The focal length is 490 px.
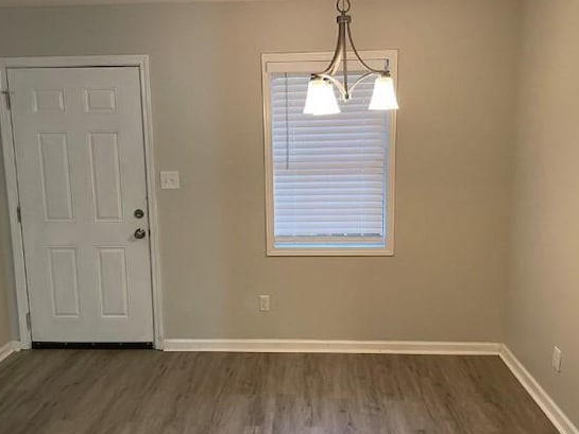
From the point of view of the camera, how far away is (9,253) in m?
3.55

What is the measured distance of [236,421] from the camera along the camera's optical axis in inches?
108

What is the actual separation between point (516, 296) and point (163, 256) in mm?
2425

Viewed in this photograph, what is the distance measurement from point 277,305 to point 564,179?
1.98 metres

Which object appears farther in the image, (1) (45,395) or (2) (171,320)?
(2) (171,320)

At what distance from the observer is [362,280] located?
138 inches

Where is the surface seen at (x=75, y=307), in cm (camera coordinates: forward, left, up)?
(360, 158, -67)

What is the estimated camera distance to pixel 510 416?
2.78 m

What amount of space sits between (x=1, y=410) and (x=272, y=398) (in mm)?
1600

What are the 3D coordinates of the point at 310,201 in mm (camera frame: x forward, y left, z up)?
(3478, -149, 112)

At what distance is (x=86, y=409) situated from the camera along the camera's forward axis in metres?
2.89

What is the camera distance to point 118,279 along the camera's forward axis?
3.56 m

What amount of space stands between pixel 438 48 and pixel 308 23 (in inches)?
33.7

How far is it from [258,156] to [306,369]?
149 cm

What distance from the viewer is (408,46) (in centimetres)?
321

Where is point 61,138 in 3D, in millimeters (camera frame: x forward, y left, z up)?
(3378, 1584, 545)

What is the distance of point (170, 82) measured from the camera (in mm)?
3315

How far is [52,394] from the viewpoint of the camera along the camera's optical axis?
305 cm

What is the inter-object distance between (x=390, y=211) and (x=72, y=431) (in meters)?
2.35
